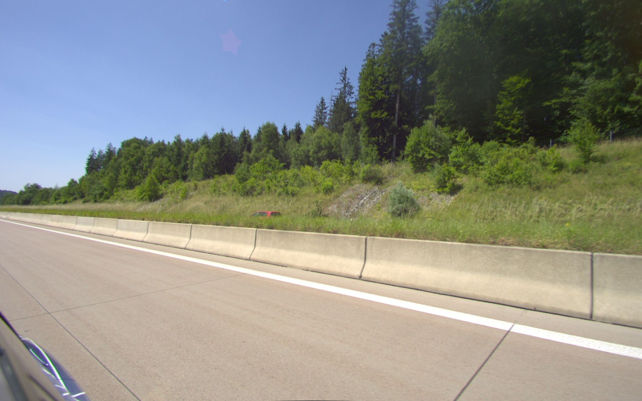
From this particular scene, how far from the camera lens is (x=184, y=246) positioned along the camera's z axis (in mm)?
11142

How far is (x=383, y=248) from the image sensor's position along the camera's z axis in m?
6.33

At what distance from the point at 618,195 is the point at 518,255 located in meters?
27.4

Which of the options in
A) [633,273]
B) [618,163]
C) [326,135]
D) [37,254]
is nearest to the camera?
[633,273]

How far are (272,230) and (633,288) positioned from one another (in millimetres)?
6845

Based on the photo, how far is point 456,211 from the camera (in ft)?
94.7

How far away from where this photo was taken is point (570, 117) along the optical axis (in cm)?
4472

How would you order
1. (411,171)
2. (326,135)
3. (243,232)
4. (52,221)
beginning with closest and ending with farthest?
(243,232)
(52,221)
(411,171)
(326,135)

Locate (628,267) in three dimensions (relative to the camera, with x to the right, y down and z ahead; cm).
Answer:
(385, 82, 411)

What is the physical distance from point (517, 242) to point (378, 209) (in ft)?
101

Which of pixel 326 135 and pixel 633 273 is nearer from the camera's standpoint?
pixel 633 273

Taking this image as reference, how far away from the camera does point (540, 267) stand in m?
4.73

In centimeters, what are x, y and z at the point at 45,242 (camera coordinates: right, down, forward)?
(-1137, 175, 1402)

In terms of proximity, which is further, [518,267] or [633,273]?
[518,267]

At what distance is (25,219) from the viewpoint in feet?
106

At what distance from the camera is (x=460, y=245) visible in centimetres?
544

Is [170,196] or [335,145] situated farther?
[170,196]

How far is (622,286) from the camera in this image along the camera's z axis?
414cm

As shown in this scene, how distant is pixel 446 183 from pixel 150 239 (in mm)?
29352

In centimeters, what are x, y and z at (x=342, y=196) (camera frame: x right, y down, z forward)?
(348, -40, 4334)

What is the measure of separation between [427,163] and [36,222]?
40928 millimetres

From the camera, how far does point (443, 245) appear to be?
5.64 meters

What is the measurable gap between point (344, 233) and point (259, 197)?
45.2m
